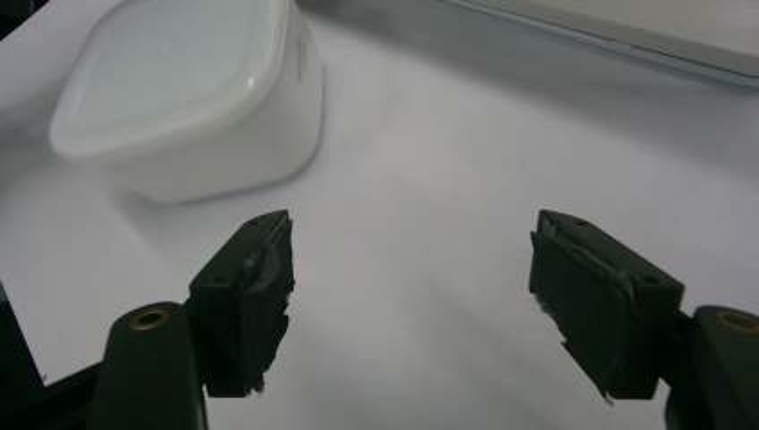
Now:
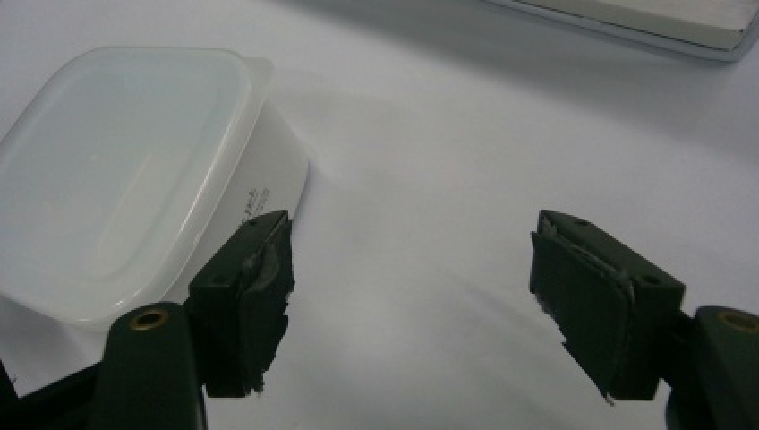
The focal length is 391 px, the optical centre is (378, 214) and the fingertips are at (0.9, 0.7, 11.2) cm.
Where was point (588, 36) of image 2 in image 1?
[617, 60]
